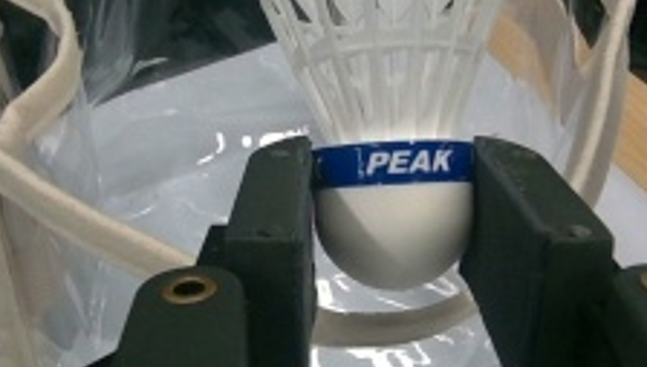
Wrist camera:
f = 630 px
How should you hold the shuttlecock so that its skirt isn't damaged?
Gently, by its rounded base

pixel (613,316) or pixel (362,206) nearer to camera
pixel (613,316)

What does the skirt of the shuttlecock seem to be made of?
It seems to be made of translucent white plastic.

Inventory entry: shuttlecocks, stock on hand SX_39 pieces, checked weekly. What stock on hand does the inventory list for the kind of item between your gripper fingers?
SX_39 pieces

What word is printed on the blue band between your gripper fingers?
PEAK

